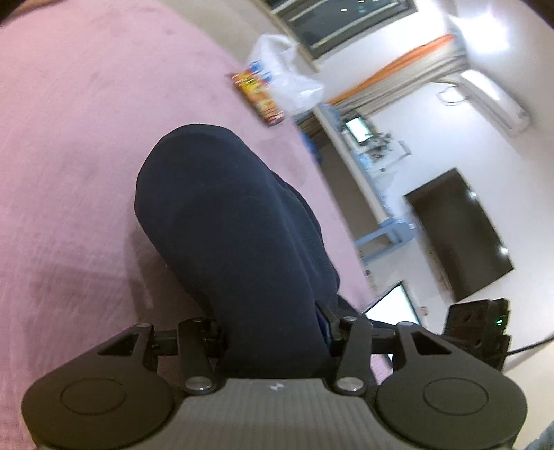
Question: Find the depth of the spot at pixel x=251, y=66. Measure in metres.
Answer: Around 0.91 m.

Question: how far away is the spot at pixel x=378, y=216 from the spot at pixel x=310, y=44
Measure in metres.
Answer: About 1.58 m apart.

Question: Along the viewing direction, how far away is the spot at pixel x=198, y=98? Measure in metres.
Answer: The spot at pixel x=198, y=98 sits about 0.50 m away.

